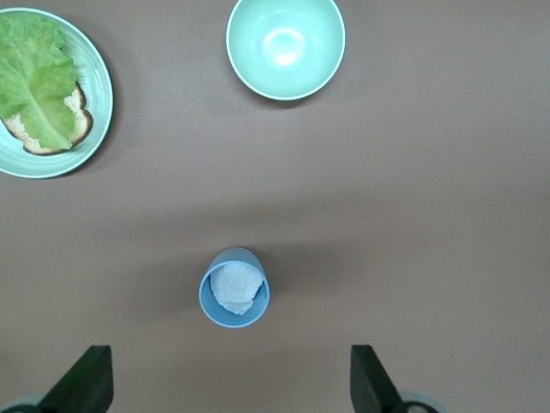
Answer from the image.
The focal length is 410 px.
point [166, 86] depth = 50.3 centimeters
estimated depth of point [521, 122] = 54.4 centimeters
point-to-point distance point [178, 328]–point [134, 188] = 20.4 centimeters
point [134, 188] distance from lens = 52.3 centimeters
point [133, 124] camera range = 50.9 centimeters
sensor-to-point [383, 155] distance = 53.9 centimeters
